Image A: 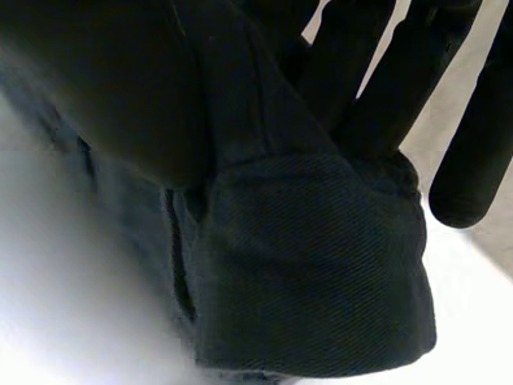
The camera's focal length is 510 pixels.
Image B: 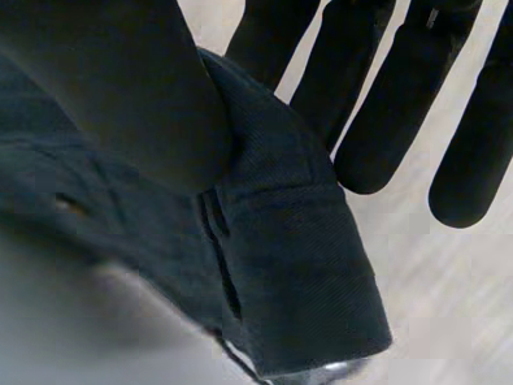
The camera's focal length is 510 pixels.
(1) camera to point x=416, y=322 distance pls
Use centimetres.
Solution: 50.5 centimeters
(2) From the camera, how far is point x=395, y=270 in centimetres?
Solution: 51.9 centimeters
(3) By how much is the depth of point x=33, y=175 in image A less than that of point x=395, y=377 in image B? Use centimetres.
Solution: 17.3 centimeters
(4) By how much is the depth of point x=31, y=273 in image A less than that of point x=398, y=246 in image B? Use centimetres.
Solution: 23.7 centimeters
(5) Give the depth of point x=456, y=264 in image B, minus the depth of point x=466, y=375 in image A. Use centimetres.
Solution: 9.6 centimeters
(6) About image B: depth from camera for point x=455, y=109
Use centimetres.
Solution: 51.3 centimeters
